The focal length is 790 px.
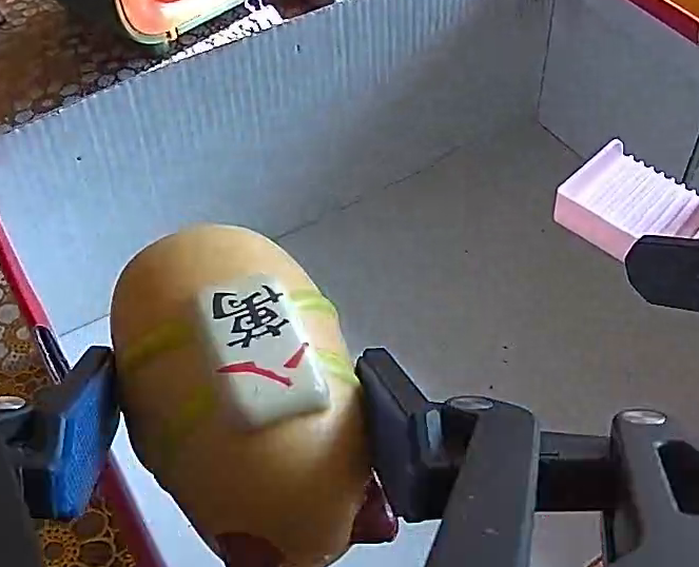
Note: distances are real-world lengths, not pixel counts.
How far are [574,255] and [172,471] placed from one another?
0.875 feet

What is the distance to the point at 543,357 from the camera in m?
0.319

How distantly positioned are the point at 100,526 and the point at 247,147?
159 millimetres

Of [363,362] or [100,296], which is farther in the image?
[100,296]

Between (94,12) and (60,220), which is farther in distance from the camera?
(94,12)

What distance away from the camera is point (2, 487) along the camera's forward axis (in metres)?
0.077

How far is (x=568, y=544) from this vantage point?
266 mm

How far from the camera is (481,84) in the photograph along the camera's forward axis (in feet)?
1.217

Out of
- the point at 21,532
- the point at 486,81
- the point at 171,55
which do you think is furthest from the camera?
the point at 171,55

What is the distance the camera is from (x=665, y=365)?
0.314m

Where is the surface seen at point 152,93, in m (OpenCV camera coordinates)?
(-0.070, -0.068, 0.271)

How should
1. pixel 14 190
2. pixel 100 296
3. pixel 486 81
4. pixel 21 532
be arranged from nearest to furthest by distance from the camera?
pixel 21 532
pixel 14 190
pixel 100 296
pixel 486 81

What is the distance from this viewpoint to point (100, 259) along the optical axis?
0.306 m

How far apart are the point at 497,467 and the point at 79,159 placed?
8.76 inches

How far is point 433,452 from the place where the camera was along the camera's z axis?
10.6 cm

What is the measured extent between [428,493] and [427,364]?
215 millimetres

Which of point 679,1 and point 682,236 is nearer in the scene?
point 682,236

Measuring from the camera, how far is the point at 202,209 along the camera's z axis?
321mm

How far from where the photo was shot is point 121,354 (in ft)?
0.447

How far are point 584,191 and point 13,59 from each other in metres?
0.400

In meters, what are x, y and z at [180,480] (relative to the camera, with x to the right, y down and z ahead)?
(-0.027, 0.033, 0.126)

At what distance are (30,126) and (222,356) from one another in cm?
16.5

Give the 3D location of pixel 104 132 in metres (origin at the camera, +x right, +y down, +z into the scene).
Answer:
(-0.087, -0.053, 0.269)
